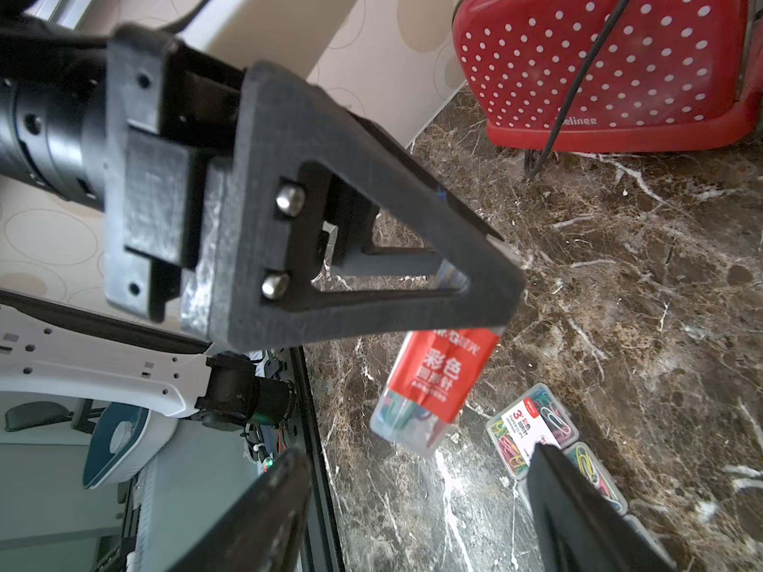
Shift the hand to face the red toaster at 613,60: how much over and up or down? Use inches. right: 6.3 inches, up: 4.5 inches
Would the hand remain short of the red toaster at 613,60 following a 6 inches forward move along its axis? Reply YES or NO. YES
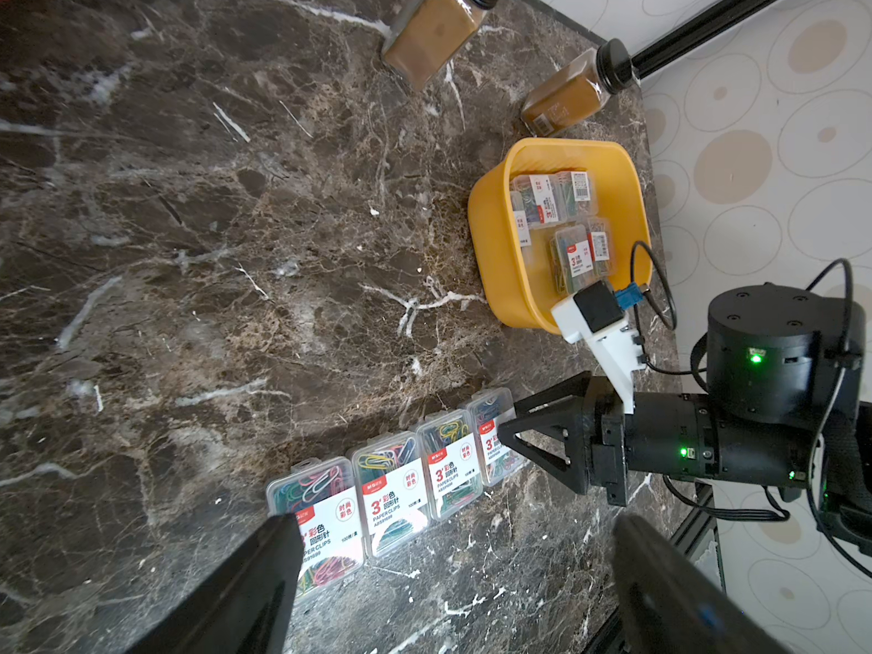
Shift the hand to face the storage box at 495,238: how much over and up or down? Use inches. right: 1.4 inches, up: 0.1 inches
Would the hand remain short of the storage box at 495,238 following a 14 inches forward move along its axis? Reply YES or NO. NO
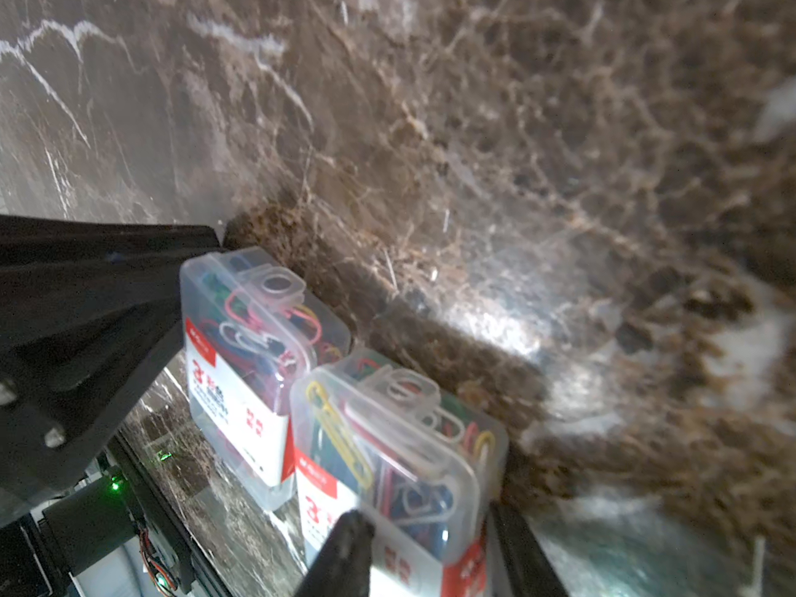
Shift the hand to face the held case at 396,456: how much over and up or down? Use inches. left: 0.3 inches, up: 0.8 inches
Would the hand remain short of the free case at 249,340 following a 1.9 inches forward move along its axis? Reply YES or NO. NO
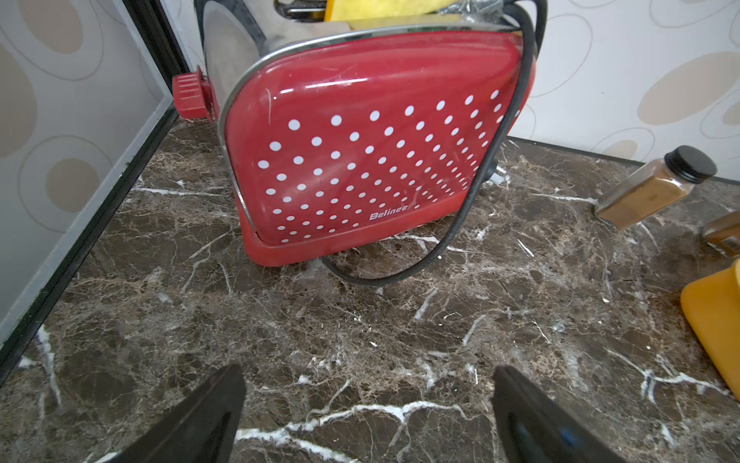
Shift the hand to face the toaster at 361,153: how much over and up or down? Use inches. left: 0.1 inches, up: 2.1 inches
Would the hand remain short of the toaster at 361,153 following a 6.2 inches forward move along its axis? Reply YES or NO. NO
